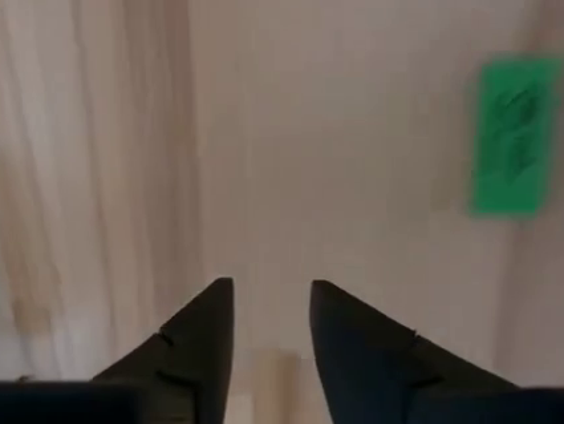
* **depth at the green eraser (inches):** 5
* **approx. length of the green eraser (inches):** 2
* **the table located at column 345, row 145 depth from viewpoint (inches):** 6
